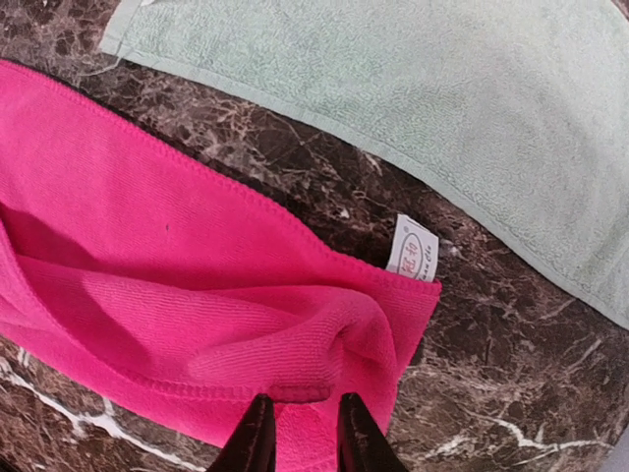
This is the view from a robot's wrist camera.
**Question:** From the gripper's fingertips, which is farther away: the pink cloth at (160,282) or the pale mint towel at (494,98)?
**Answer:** The pale mint towel

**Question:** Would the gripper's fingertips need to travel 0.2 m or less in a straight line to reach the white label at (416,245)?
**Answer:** Yes

